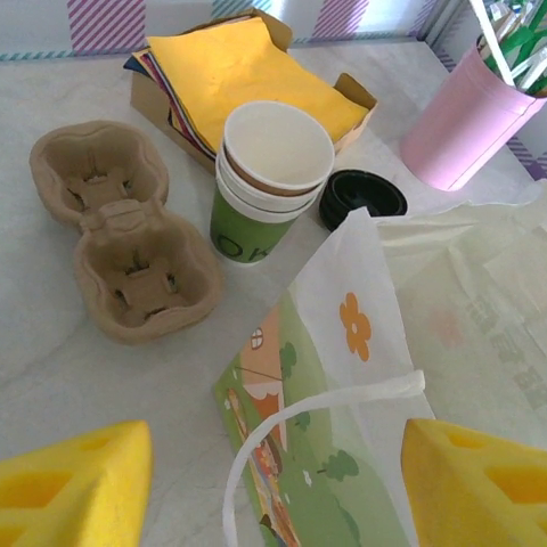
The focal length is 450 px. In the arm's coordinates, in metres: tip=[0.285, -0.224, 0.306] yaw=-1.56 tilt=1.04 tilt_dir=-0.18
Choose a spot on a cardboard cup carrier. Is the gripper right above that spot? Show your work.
Cardboard cup carrier: at (125, 245)
Going straight down, the gripper lands at: (156, 520)
Error right in the image ≈ -0.054 m
Error up in the image ≈ 0.201 m
Image right, in the arm's axes = (cos(yaw), sin(yaw)) = (cos(-1.56), sin(-1.56)) = (0.011, -1.000)
Image up, in the arm's axes = (-sin(yaw), cos(yaw)) = (1.000, 0.011)
Move = error right × image right + error up × image up = -0.054 × (0.011, -1.000) + 0.201 × (1.000, 0.011) = (0.200, 0.056) m
Goal = tip + move = (0.285, -0.224) + (0.200, 0.056) = (0.485, -0.168) m
Length of the move = √(0.200² + 0.056²) = 0.208 m
Lined up (within 0.02 m)? 0.208 ≥ 0.02, so no
